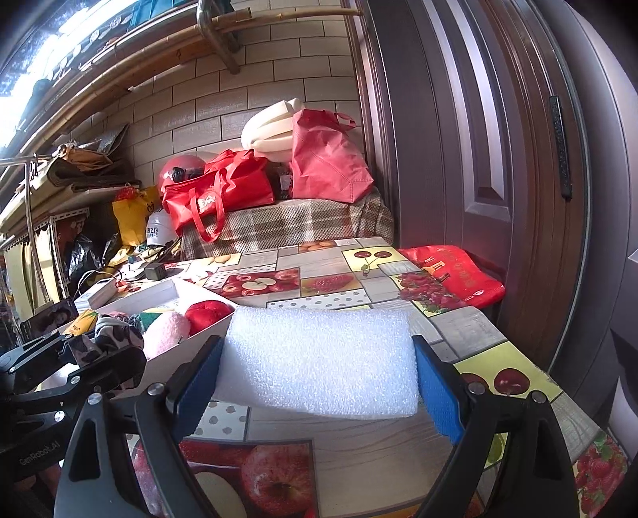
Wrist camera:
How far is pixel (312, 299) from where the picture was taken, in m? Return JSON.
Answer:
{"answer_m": 0.390}
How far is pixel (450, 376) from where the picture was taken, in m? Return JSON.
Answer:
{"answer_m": 0.075}
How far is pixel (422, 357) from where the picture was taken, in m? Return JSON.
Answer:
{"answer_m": 0.091}
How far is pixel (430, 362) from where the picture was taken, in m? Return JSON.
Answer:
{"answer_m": 0.085}
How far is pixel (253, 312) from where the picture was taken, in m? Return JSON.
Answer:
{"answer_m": 0.118}
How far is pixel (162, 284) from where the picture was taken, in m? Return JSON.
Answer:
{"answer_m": 0.423}
